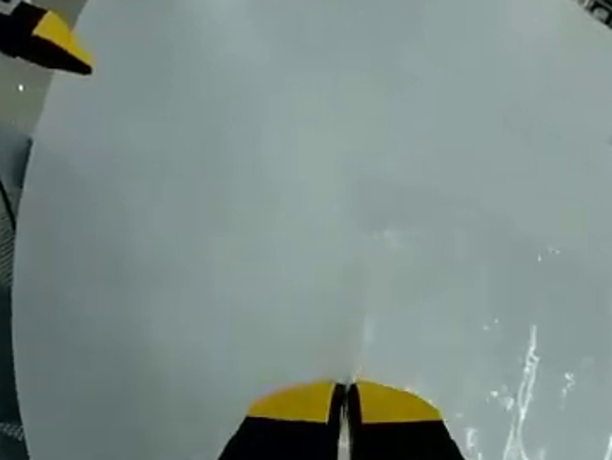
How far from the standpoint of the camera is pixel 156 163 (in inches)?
9.67

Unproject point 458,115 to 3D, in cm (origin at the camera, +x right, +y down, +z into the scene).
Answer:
(13.9, -10.4, 29.8)

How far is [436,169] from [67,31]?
0.917 feet

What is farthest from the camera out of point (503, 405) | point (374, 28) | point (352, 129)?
point (374, 28)

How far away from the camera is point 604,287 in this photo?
0.665 ft

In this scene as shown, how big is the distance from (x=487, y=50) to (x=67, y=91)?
0.506m

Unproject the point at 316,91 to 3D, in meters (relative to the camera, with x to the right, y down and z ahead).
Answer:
(0.008, -0.121, 0.302)

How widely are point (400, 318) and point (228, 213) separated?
12.1 cm

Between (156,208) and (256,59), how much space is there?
0.192 m

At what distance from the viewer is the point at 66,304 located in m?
0.182

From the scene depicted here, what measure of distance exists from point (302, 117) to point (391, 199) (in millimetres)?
102

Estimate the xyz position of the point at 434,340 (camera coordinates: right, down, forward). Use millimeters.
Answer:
(70, 62, 185)

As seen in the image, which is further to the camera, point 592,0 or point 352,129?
point 592,0

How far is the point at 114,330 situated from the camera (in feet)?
0.583

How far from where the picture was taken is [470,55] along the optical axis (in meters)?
0.372

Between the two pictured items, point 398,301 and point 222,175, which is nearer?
point 398,301

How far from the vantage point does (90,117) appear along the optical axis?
0.897ft

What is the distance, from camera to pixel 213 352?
0.177 metres

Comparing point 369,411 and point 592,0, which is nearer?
point 369,411

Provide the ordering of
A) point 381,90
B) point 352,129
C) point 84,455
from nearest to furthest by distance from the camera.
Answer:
point 84,455 < point 352,129 < point 381,90

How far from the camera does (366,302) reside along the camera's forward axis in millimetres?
197

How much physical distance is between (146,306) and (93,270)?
0.152 ft

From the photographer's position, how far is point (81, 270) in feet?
0.641
